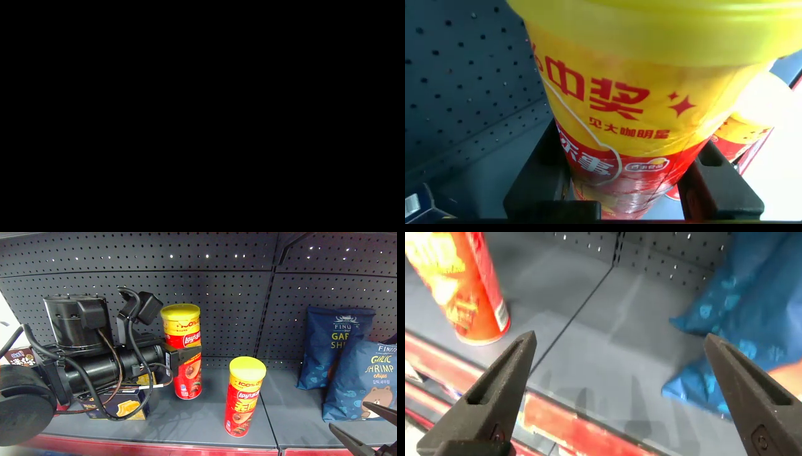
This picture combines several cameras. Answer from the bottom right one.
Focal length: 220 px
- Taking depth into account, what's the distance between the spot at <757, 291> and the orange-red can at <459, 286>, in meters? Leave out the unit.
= 0.288
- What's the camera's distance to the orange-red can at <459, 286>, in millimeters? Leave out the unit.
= 219
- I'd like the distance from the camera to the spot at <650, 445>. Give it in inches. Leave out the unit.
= 9.4
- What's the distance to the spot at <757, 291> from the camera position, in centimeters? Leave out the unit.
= 20.5
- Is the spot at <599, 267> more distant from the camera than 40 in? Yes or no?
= No
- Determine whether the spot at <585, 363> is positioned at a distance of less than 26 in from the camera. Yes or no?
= Yes
